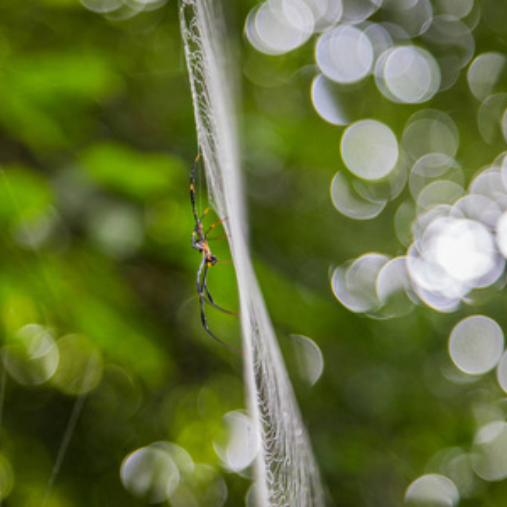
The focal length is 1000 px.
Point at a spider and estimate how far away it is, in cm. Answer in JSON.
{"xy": [205, 261], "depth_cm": 33.6}
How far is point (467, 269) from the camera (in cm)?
50.4
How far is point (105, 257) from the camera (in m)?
0.343
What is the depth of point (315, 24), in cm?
50.1
